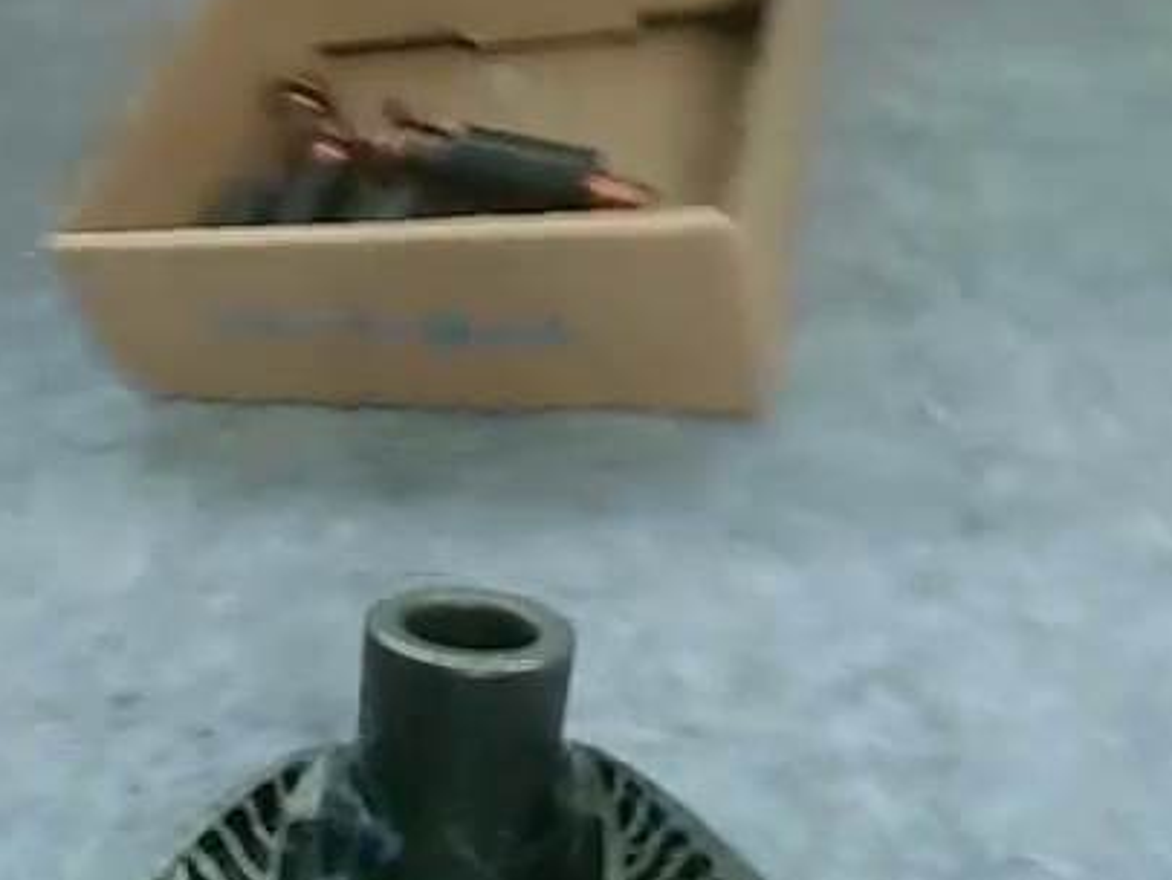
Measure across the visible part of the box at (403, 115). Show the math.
True span ≈ 16.1 cm
Endpoints: (129, 109), (806, 125)
Span in pixels = √((806 − 129)² + (125 − 109)²) = 677 px
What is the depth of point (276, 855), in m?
0.10
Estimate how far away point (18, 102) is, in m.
0.43
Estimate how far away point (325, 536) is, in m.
0.28
